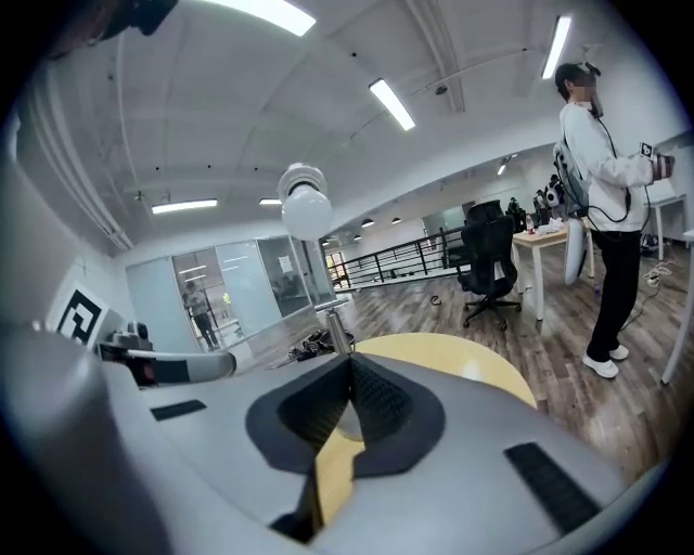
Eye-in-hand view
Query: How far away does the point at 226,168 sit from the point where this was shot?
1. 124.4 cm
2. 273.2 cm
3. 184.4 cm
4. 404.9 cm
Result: 2
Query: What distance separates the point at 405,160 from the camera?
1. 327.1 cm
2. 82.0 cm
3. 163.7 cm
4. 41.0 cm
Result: 1
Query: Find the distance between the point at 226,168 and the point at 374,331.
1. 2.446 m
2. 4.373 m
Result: 2
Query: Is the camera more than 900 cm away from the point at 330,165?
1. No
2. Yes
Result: 1
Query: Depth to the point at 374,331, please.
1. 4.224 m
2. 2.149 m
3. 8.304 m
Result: 2
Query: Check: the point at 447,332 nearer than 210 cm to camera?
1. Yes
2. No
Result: 1
